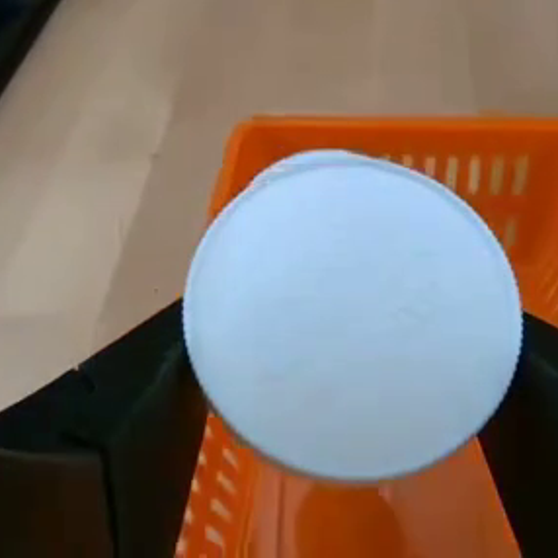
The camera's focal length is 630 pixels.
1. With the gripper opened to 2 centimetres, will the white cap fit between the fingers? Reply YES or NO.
NO
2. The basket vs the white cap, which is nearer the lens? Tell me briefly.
I'd say the white cap.
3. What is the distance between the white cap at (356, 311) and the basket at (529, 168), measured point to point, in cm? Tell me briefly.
About 12.9 centimetres apart.
